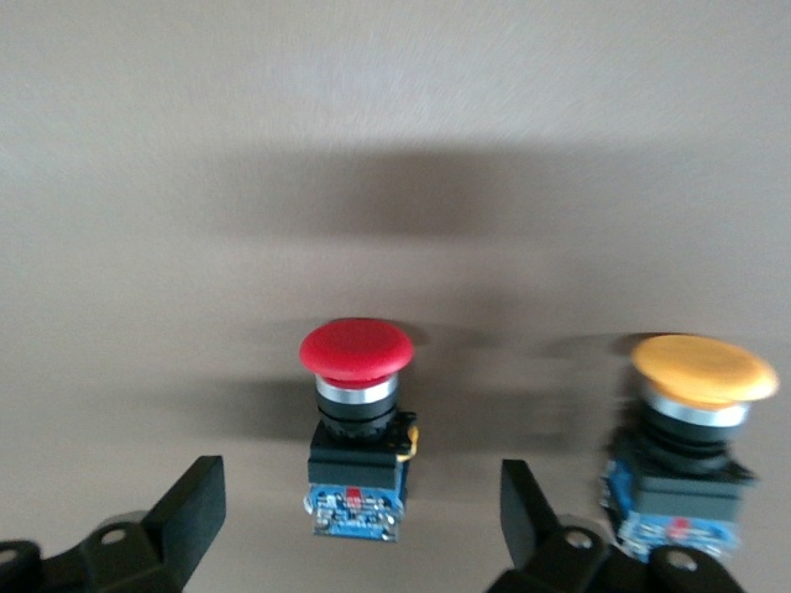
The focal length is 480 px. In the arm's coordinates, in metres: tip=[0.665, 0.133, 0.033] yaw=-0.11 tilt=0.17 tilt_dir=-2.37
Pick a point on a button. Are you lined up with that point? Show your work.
Button: at (356, 420)
Going straight down, the gripper lands at: (369, 463)
Offset right in the picture ≈ -0.005 m
Offset up in the picture ≈ 0.017 m
Picture right, in the arm's axes = (cos(yaw), sin(yaw)) = (cos(-0.11), sin(-0.11)) = (0.994, -0.110)
Picture up, in the arm's axes = (-sin(yaw), cos(yaw)) = (0.110, 0.994)
Move = offset right × picture right + offset up × picture up = -0.005 × (0.994, -0.110) + 0.017 × (0.110, 0.994) = (-0.003, 0.017) m
Target = tip + move = (0.665, 0.133) + (-0.003, 0.017) = (0.662, 0.150) m
Length of the move = √((-0.003)² + 0.017²) = 0.017 m
Lined up (within 0.02 m)? 0.017 < 0.02, so yes
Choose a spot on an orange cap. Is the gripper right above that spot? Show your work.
Orange cap: at (701, 371)
Going straight down, the gripper lands at: (369, 463)
Offset right in the picture ≈ 0.108 m
Offset up in the picture ≈ 0.037 m
Picture right, in the arm's axes = (cos(yaw), sin(yaw)) = (cos(-0.11), sin(-0.11)) = (0.994, -0.110)
Picture up, in the arm's axes = (-sin(yaw), cos(yaw)) = (0.110, 0.994)
Move = offset right × picture right + offset up × picture up = 0.108 × (0.994, -0.110) + 0.037 × (0.110, 0.994) = (0.111, 0.025) m
Target = tip + move = (0.665, 0.133) + (0.111, 0.025) = (0.776, 0.158) m
Length of the move = √(0.111² + 0.025²) = 0.114 m
Lined up (within 0.02 m)? 0.114 ≥ 0.02, so no
